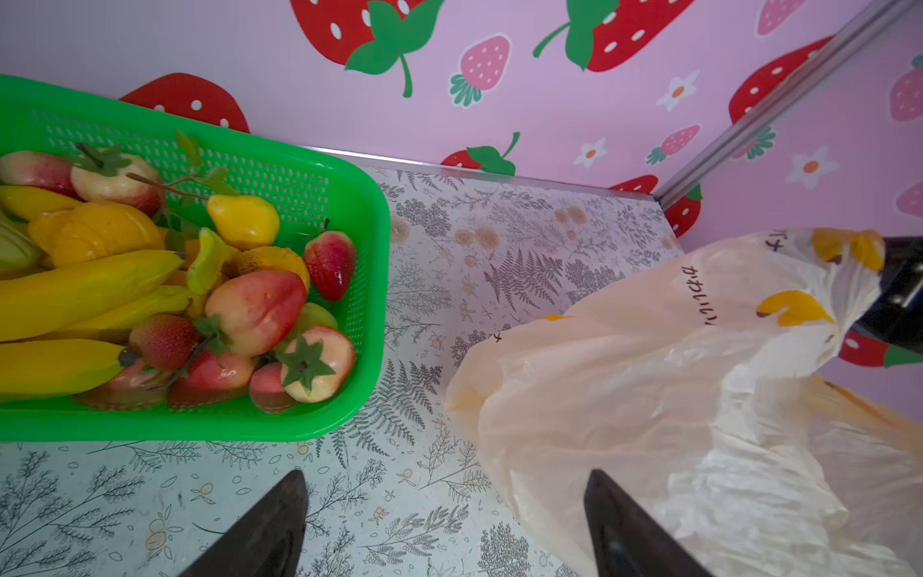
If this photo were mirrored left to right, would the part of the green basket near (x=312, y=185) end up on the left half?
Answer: No
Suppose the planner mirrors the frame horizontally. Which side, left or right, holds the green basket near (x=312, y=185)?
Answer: Right
